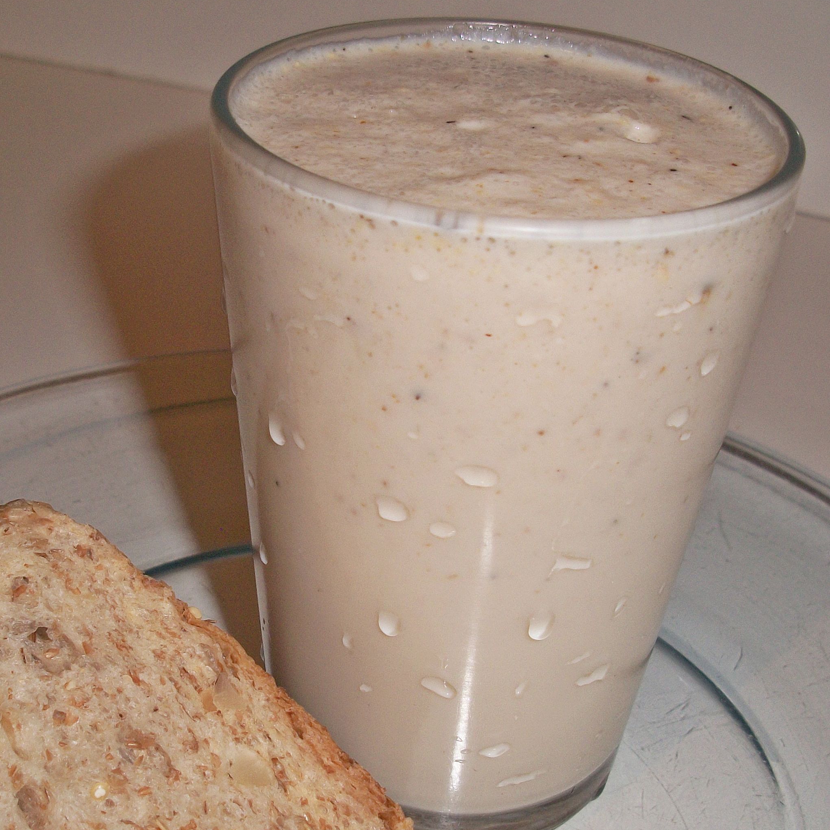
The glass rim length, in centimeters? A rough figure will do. 8 cm.
